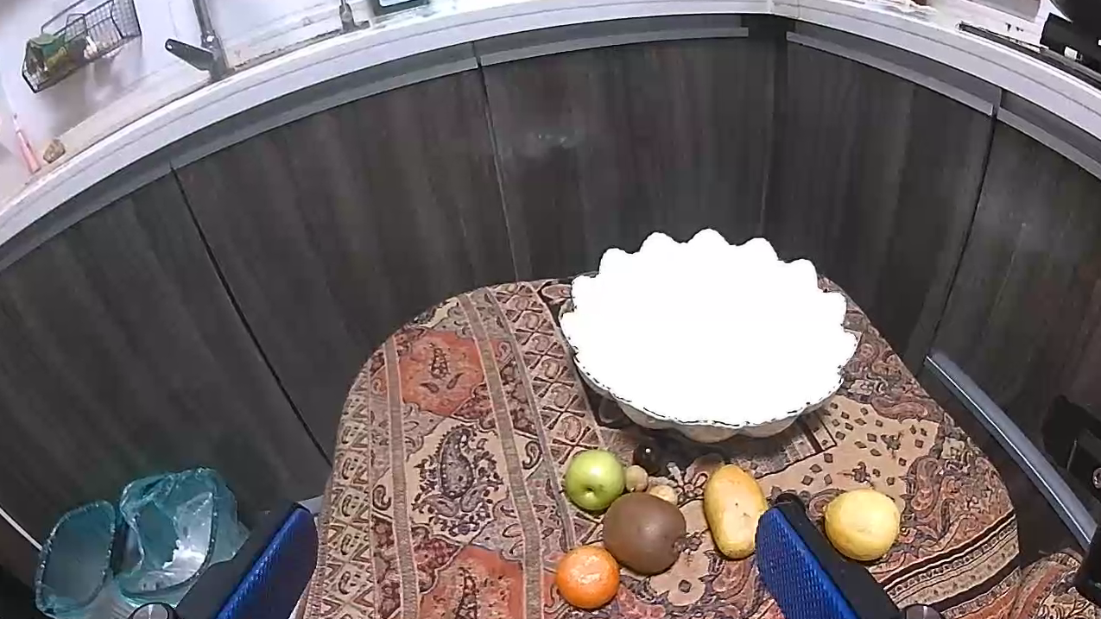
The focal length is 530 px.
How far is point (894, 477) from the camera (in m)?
0.38
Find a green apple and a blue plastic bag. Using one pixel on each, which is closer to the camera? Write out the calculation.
Green apple: pixel (595, 479), depth ≈ 40.0 cm
Blue plastic bag: pixel (157, 532), depth ≈ 73.0 cm
Compare the depths: 40.0 < 73.0
Closer to the camera: green apple
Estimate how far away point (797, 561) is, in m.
0.09
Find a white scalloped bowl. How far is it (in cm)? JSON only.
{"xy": [707, 334], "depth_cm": 54.9}
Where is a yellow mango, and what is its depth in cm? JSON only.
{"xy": [733, 509], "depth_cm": 36.8}
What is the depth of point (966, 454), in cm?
37.8
